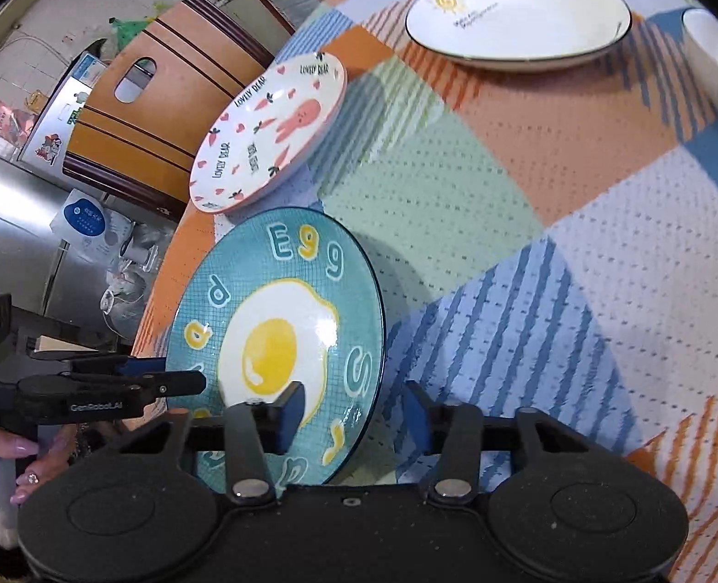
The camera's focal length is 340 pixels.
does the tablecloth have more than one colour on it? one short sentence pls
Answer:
Yes, it's a patchwork of blue, green, orange and white.
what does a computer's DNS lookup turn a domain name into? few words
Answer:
An IP address
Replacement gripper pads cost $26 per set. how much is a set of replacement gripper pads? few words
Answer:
$26 per set
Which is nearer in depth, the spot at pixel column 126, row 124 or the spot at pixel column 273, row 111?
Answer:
The spot at pixel column 273, row 111 is nearer the lens.
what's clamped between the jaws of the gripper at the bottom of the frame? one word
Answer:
Nothing
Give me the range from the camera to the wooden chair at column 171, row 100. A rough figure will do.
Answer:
Estimated at 473mm.
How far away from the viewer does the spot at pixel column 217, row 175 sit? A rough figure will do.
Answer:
Looks like 333mm.
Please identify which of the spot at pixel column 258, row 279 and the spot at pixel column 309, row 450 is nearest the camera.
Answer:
Closer: the spot at pixel column 309, row 450
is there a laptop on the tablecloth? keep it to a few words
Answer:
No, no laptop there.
